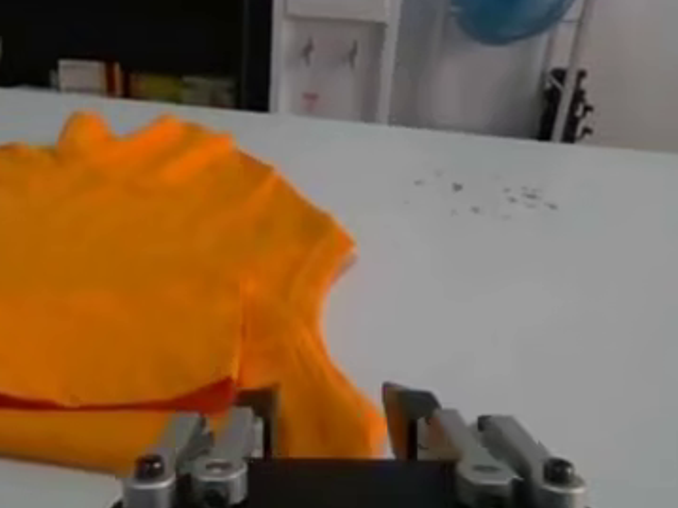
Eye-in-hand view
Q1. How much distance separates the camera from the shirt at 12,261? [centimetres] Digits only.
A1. 32.5

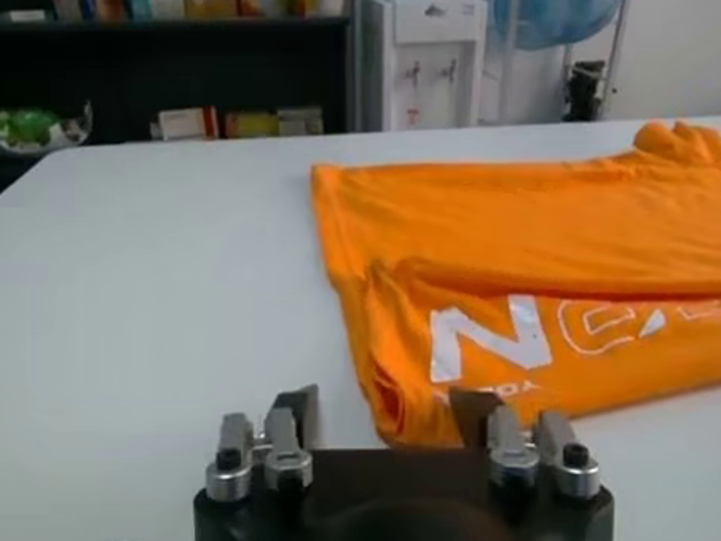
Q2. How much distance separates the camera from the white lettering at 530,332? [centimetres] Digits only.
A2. 27.6

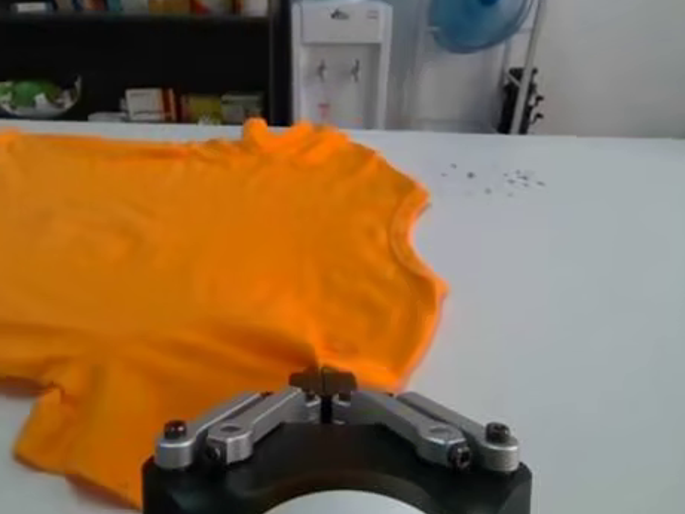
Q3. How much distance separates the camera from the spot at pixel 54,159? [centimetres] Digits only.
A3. 54.2

